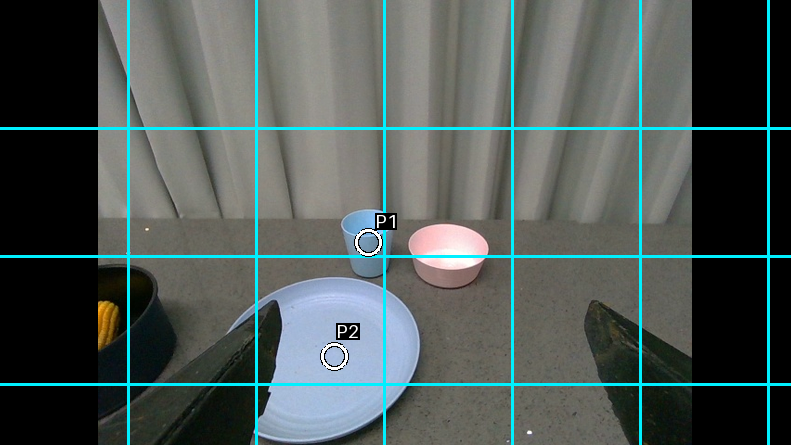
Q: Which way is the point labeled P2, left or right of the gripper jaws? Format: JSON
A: {"estimate": "left"}
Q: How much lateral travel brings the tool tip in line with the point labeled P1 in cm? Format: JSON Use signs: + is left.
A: {"left_cm": 4.7}
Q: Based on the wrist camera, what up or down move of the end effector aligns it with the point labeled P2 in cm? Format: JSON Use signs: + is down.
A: {"down_cm": 27.4}
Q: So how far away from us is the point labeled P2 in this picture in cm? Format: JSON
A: {"estimate_cm": 42.6}
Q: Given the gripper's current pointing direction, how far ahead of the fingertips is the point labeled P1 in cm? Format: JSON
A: {"estimate_cm": 35.9}
